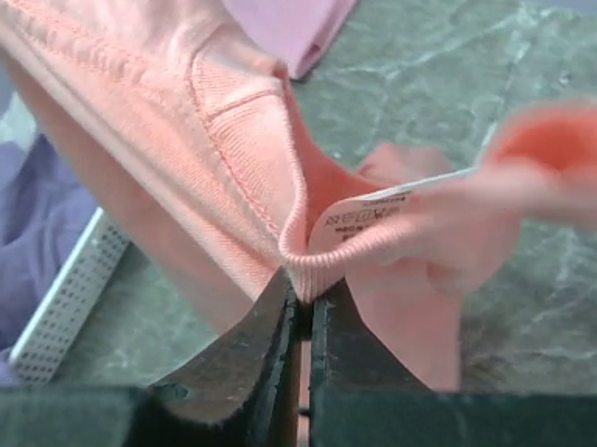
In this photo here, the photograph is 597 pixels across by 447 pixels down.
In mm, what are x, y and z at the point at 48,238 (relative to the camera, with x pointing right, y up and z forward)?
(-259, -15, 652)

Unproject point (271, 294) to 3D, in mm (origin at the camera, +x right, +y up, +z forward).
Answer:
(-5, -14, 122)

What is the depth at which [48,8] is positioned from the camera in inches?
7.89

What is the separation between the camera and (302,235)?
0.131m

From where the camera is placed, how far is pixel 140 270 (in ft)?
2.301

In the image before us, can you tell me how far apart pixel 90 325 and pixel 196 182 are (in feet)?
1.879

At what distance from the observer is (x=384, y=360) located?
0.289 feet

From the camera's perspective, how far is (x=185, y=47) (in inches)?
6.92

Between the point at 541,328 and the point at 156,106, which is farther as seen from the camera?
the point at 541,328

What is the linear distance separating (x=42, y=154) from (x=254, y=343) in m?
0.672

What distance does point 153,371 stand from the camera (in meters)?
0.636

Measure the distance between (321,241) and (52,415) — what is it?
0.334 feet

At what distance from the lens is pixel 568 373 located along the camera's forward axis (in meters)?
0.493

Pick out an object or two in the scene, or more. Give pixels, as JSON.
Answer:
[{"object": "label", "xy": [359, 213]}]

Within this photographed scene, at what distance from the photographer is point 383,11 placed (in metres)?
0.753

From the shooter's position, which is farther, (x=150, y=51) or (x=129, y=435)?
(x=150, y=51)

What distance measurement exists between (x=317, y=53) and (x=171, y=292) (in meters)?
0.334

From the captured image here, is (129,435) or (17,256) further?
(17,256)
